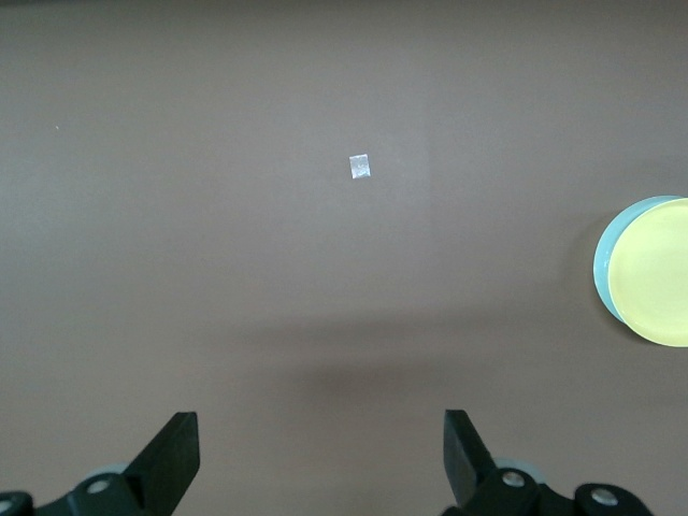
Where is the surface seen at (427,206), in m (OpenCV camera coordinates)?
(0.106, -0.074, 0.552)

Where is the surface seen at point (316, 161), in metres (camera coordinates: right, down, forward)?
(-0.041, -0.134, 0.555)

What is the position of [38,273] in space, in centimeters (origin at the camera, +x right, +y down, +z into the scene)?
(-44.2, 1.6, 59.0)

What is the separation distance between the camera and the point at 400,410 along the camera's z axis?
22.69 inches

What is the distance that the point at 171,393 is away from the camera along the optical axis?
1.949 feet

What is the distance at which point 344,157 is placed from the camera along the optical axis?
1.813 feet

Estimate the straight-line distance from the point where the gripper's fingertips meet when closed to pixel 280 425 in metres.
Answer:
0.464

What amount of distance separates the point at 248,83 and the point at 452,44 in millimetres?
270

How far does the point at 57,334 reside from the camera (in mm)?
597

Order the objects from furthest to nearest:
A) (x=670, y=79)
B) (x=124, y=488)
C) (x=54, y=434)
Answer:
(x=54, y=434) > (x=670, y=79) > (x=124, y=488)

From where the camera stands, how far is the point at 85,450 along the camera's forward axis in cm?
61.0

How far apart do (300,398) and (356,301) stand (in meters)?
0.159

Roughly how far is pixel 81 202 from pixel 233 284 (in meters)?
0.244

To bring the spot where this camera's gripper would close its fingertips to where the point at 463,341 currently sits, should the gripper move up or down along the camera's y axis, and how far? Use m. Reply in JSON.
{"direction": "down", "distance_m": 0.044}

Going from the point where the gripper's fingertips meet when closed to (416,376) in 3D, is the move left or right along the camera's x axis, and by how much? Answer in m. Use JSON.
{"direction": "right", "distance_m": 0.105}

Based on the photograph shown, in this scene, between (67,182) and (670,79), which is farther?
(67,182)

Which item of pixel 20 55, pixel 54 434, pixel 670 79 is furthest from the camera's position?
pixel 54 434

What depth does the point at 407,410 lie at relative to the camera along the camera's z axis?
57.6 centimetres

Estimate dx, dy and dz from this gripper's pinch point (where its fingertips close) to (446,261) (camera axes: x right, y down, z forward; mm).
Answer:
(143, -63, 392)

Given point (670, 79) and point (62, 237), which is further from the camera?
point (62, 237)

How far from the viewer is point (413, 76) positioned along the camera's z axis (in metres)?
0.539

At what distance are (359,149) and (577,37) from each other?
0.309 meters

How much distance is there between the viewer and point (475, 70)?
534 millimetres

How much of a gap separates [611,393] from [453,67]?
484 millimetres

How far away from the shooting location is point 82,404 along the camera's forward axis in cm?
60.4

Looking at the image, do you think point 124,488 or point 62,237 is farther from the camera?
point 62,237

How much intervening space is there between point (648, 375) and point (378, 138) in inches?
18.95
